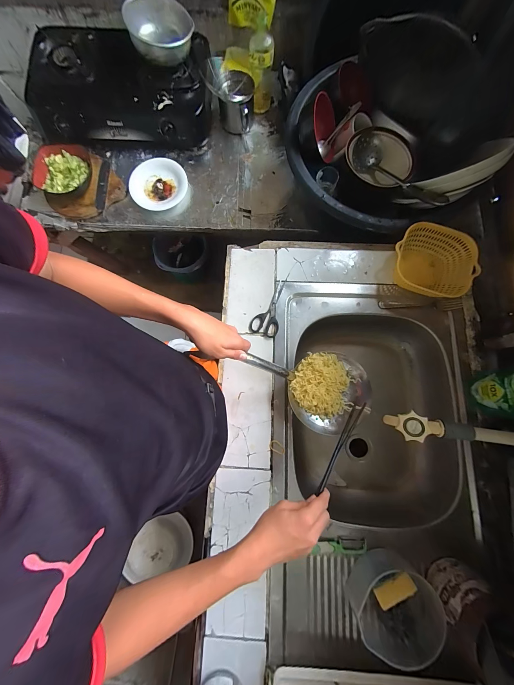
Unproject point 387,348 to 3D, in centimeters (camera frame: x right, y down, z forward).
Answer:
(36.9, 1.4, 71.6)

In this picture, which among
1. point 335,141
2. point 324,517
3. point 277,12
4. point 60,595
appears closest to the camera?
point 60,595

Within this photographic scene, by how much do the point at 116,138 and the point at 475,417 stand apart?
136.9cm

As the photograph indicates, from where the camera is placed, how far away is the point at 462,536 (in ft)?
1.841

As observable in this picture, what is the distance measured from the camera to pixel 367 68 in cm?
64.7

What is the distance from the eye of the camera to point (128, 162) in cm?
88.9

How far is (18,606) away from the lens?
0.145 metres

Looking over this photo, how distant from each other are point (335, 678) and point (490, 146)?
1.176 m

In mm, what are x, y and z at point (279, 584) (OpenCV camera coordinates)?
(47, 513, 551)

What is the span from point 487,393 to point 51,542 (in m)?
0.732

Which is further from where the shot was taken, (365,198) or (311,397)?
(365,198)

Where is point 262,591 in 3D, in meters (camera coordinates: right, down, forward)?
(0.011, 0.495, 0.518)

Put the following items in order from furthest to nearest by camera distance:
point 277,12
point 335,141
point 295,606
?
point 277,12 → point 335,141 → point 295,606

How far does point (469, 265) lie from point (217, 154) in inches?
35.40

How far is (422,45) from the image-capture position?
0.537m

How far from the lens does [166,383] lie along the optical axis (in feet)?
0.944

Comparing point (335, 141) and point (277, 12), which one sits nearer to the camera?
point (335, 141)

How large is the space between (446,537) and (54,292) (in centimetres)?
81.7

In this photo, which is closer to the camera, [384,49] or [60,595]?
[60,595]

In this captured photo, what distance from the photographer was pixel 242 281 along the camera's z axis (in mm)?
643

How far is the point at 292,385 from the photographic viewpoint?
0.538 metres

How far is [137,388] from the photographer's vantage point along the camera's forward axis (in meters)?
0.240

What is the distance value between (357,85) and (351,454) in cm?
102.8
